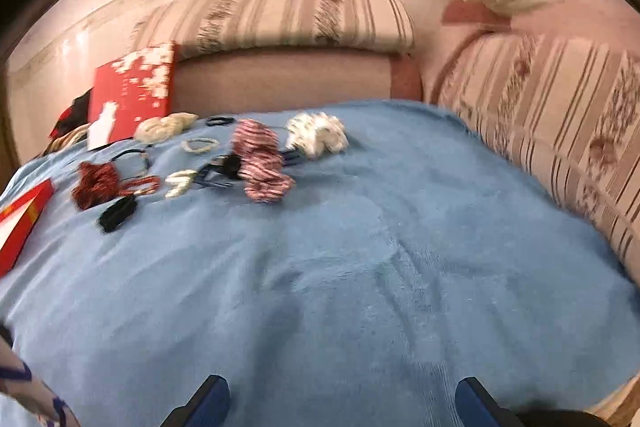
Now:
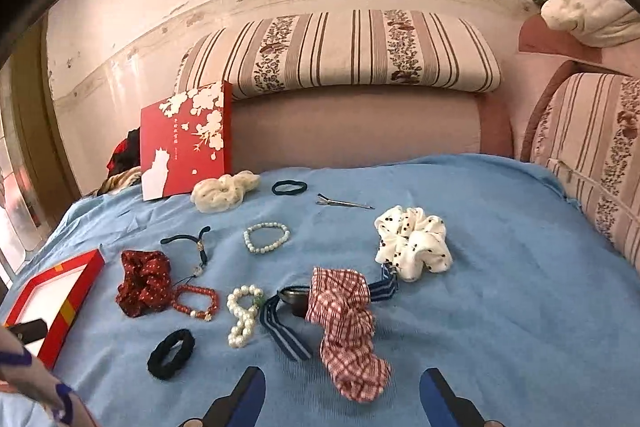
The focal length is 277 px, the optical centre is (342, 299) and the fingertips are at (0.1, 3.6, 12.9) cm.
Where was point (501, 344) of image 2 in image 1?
[388, 183]
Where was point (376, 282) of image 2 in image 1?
[285, 151]
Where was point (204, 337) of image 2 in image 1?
[146, 201]
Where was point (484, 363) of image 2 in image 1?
[373, 190]
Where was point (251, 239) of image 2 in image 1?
[188, 144]
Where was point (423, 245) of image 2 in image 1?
[322, 125]
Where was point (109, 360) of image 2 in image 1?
[60, 240]
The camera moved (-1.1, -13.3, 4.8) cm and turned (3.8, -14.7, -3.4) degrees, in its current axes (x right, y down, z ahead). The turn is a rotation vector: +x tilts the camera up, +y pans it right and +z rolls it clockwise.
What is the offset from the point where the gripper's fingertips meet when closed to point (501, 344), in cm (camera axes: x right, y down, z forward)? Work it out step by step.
Same point in image 1: (388, 183)
Lens distortion: too large to triangulate
Depth ≈ 20.0 cm
Right of the camera ≈ 13.2 cm
Down from the camera ≈ 3.7 cm
Offset = (right, down, depth) − fingertips = (13.2, 3.7, 20.0) − (0.1, 3.6, 12.9) = (13.1, 0.1, 7.1) cm
If I closed now, would that point be between the fingertips? no
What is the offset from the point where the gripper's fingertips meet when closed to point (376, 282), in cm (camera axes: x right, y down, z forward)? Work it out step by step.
Same point in image 1: (285, 151)
Lens distortion: too large to triangulate
Depth ≈ 24.4 cm
Right of the camera = (x − centre x) × depth ÷ focal length = (376 − 342) × 24.4 ÷ 277 = 3.0 cm
Down from the camera = (y − centre y) × depth ÷ focal length = (282 − 299) × 24.4 ÷ 277 = -1.5 cm
Offset = (right, down, depth) − fingertips = (3.0, -1.5, 24.4) − (0.1, 3.6, 12.9) = (2.9, -5.1, 11.5) cm
If I closed now, would that point be between the fingertips? no
